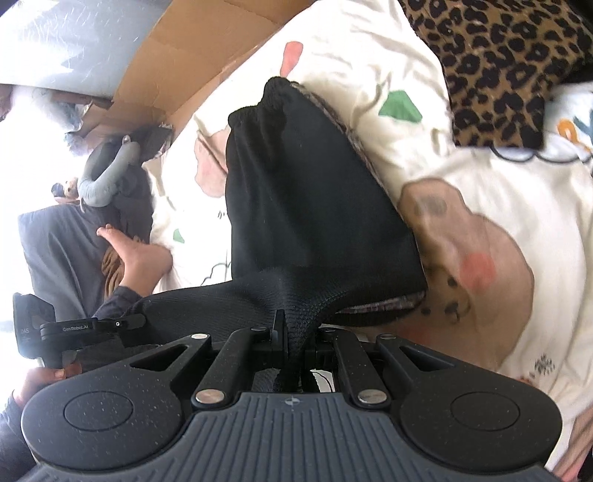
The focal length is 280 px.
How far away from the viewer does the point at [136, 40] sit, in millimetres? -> Close to 427mm.
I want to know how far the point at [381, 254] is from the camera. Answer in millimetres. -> Its depth is about 254mm.
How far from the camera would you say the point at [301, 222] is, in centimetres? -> The depth is 31.4cm.
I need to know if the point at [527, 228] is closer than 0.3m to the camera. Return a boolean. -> True
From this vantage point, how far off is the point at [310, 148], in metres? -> The camera is 0.315m from the point at [310, 148].
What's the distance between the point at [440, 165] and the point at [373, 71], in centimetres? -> My estimate is 15.3cm.
